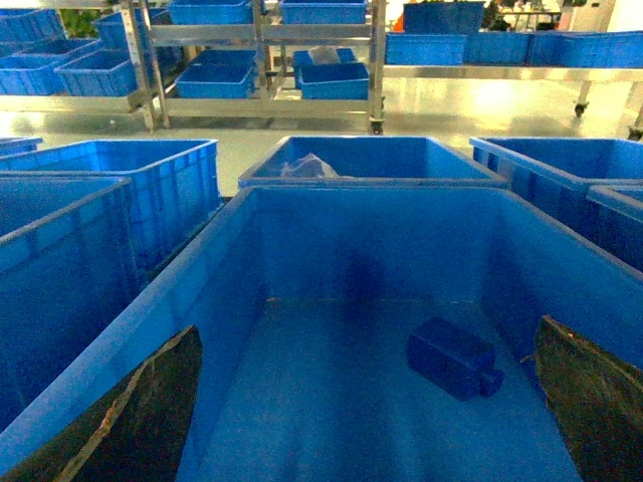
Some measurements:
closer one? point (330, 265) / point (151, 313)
point (151, 313)
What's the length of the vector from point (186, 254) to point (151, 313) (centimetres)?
roughly 8.2 cm
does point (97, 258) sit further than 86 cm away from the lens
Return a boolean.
false
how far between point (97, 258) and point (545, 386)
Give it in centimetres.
roughly 49.3 cm
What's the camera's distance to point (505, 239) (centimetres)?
roughly 45.7 cm
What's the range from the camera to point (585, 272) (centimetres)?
roughly 31.9 cm
